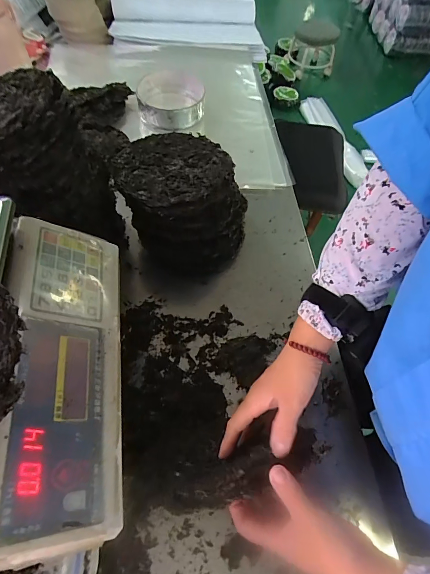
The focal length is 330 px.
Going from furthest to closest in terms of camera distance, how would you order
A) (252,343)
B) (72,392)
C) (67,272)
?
(252,343) → (67,272) → (72,392)

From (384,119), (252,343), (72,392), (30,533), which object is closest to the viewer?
(30,533)

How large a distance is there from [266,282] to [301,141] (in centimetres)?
93.9

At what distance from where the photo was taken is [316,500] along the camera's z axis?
480 mm

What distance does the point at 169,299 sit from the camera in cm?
63.6

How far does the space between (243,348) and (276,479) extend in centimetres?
27.5

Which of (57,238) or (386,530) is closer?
(57,238)

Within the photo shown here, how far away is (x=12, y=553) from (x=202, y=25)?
1.618 m

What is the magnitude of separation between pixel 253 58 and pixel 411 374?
4.227 ft

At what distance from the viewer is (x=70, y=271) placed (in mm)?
381

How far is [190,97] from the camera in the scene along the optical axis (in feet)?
3.316

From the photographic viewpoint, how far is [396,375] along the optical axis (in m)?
0.264

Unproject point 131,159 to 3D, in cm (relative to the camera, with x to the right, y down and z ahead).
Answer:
(-14.5, -22.0, 57.1)

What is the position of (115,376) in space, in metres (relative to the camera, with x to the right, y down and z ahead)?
(-0.108, 0.097, 0.356)

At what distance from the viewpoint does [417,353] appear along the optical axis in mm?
242

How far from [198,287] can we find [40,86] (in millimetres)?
400

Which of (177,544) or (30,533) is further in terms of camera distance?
(177,544)

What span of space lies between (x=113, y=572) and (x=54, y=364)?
300 mm

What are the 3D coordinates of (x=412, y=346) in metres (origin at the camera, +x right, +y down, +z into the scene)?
(0.151, 0.045, 0.251)

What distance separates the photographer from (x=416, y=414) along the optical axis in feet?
0.803

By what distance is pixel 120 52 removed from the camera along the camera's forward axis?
1.085 metres

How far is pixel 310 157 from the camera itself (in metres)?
1.415

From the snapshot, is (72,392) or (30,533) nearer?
(30,533)
